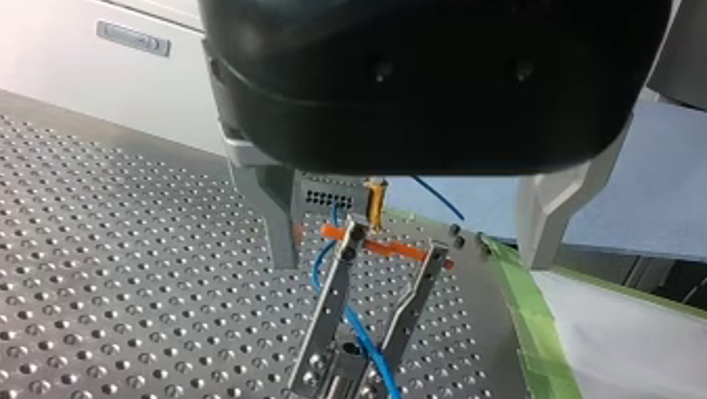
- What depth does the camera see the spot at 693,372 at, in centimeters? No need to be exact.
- About 56 cm.
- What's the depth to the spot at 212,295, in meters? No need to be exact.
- About 0.43 m.
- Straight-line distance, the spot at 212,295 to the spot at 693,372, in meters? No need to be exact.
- About 0.43 m.
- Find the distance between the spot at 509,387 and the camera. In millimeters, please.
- About 432 mm.
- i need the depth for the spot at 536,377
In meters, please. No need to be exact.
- About 0.45 m.
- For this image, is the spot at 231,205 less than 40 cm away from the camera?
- No.
